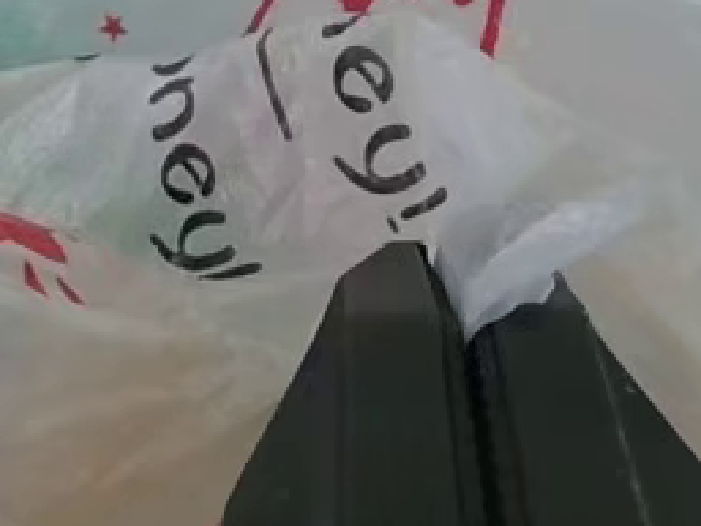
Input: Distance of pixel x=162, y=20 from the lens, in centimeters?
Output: 14.2 cm.
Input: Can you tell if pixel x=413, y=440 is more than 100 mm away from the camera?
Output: No.
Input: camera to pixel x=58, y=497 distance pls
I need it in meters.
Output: 0.099 m.
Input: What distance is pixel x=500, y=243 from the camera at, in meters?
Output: 0.084 m.
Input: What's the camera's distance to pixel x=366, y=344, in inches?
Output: 3.0 in.
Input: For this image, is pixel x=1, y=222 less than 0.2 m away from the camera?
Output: Yes.
